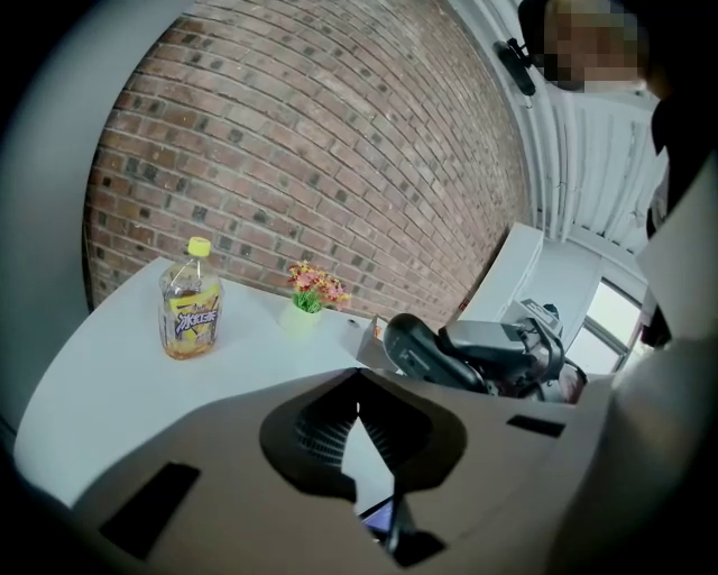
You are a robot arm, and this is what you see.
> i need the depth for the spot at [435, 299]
111 centimeters
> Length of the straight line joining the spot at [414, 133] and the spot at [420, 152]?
8 centimeters
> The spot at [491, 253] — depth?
123 centimeters
